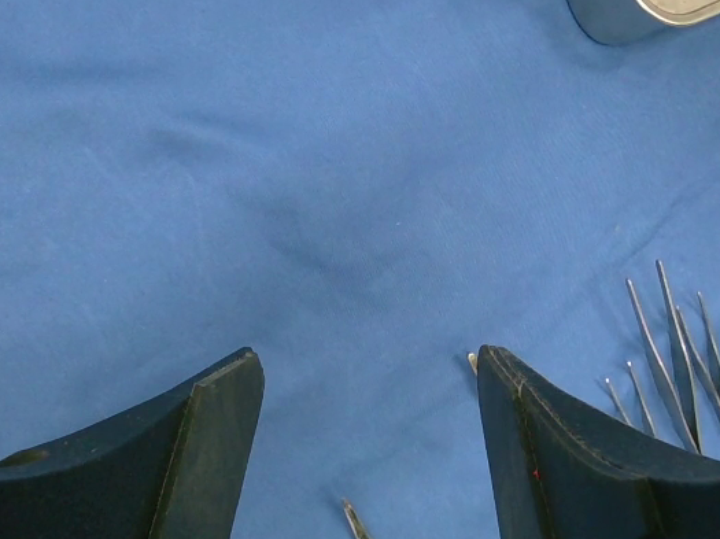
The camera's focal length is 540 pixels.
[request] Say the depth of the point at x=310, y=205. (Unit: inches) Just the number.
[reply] 9.1
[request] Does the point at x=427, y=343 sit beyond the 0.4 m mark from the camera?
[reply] no
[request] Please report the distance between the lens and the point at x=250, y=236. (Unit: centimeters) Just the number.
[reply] 22.4
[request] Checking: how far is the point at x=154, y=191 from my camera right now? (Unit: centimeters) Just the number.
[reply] 21.6
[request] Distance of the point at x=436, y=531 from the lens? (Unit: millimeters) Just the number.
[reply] 240
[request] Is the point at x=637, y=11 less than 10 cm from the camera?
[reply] no
